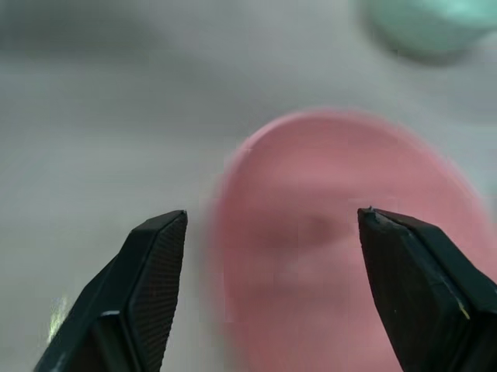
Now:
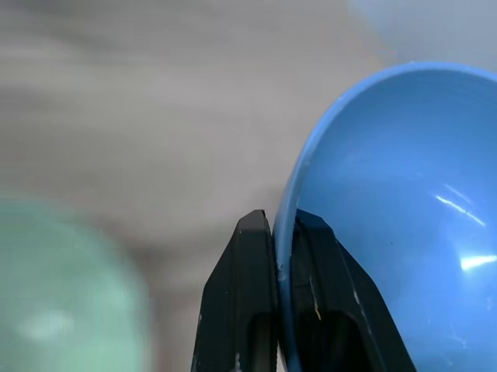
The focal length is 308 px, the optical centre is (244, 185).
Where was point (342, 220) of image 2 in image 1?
out of view
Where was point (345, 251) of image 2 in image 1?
on the gripper
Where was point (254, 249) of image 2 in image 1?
on the gripper
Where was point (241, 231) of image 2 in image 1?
on the gripper
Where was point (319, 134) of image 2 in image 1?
moved
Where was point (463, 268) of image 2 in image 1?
out of view
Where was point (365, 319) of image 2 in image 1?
on the gripper
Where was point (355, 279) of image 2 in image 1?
on the gripper
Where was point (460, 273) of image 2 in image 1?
out of view
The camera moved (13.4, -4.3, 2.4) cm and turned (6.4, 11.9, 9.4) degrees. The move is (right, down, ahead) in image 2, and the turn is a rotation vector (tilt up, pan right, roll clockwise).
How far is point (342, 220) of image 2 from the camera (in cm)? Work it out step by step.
Match in image 1: out of view, so can't triangulate
Depth by eye ≈ 12.0 cm
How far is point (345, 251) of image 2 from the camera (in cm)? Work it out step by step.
Match in image 1: it moves with the camera, so can't triangulate
Depth by eye ≈ 7.1 cm
